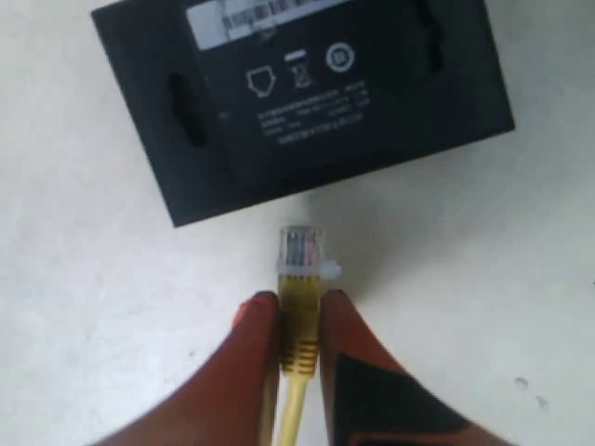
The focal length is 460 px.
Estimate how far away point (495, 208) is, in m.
0.128
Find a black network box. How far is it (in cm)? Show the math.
Position in the image: (297, 103)
Edge pixels: (132, 118), (487, 17)
Apparent size = √((487 − 132)² + (118 − 17)²) = 369 px
Real size ≈ 8.0 cm
Distance from the camera = focal length × real size / apparent size = 460 × 8.0 / 369 = 10.0 cm
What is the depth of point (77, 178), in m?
0.132
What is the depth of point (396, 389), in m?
0.074
